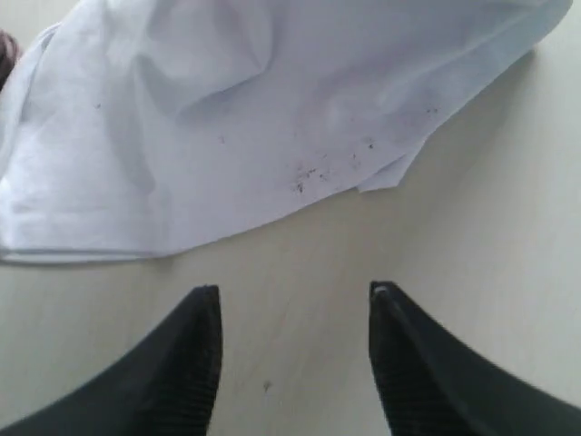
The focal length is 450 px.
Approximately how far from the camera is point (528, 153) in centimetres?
27.4

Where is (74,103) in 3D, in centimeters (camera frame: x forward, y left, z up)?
(29.3, 13.9, 6.2)

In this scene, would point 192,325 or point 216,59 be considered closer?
point 192,325

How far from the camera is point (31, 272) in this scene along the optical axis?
0.853 feet

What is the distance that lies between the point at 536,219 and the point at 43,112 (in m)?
0.311

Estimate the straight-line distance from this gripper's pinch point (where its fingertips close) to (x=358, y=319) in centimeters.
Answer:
13.5

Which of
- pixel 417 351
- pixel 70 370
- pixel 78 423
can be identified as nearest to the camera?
pixel 78 423

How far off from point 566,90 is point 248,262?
0.230 meters

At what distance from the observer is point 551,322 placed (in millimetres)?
244

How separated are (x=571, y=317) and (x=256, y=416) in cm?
17.7

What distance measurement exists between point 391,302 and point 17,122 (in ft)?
0.915

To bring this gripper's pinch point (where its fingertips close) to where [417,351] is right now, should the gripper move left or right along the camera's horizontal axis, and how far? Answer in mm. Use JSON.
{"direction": "right", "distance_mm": 22}

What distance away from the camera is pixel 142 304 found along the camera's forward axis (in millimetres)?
253

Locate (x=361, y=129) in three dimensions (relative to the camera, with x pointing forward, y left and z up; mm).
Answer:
(260, -42, 40)

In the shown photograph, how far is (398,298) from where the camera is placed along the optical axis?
4.09 inches

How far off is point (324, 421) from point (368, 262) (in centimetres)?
8.5

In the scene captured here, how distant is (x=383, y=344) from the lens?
105mm

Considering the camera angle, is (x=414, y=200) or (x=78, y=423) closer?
(x=78, y=423)

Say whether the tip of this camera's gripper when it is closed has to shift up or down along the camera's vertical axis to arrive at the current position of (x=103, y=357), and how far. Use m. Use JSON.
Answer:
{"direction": "down", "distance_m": 0.055}

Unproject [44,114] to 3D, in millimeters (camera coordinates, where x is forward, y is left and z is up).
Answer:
(290, 157, 53)

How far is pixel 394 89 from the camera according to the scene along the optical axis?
288 millimetres

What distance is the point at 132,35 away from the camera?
292 millimetres

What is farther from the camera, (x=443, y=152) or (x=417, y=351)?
(x=443, y=152)

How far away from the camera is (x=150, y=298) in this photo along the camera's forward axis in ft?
0.833

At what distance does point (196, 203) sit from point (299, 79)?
0.329 feet

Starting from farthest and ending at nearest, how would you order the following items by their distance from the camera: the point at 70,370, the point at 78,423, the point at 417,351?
the point at 70,370 > the point at 417,351 > the point at 78,423

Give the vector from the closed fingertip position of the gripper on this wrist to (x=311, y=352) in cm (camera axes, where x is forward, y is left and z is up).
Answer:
(12.2, -1.1, -5.2)
